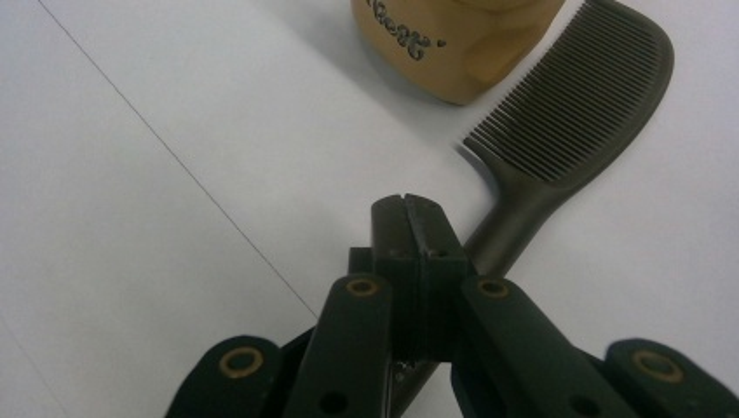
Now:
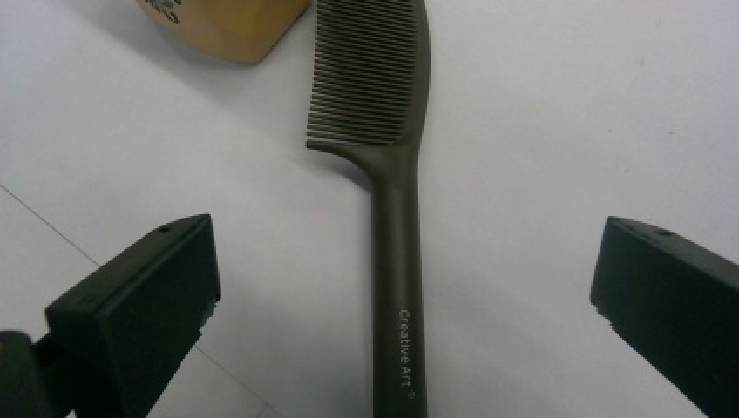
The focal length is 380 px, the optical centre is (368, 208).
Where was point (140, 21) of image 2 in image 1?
[348, 43]
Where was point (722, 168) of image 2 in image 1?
out of view
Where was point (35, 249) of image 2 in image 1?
[230, 258]
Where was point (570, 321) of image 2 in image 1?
out of view
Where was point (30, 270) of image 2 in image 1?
[224, 278]
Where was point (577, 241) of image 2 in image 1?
out of view
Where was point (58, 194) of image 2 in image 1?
[256, 205]
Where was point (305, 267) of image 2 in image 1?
hidden
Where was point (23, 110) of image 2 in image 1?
[230, 116]
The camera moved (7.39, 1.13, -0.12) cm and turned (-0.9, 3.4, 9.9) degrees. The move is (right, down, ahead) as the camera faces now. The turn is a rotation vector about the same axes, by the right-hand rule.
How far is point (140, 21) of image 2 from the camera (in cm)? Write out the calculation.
In image 1: (348, 43)
Lens distortion: small
Corrected for the turn = (348, 43) rotated by (0.9, -3.4, -9.9) degrees = (296, 43)
Parallax in x = 296 − 140 = 156 px
Pixels from centre = 296 − 368 = -72 px
Depth = (focal length × move right − pixels from centre × move ahead) ÷ parallax = (380 × 7.39 − (-72) × (-0.12)) ÷ 156 = (2808.2 − 8.64) ÷ 156 = 2799.56 ÷ 156 = 17.9 cm
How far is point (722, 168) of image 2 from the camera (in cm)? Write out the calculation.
In image 1: out of view, so can't triangulate
Depth ≈ 15.9 cm
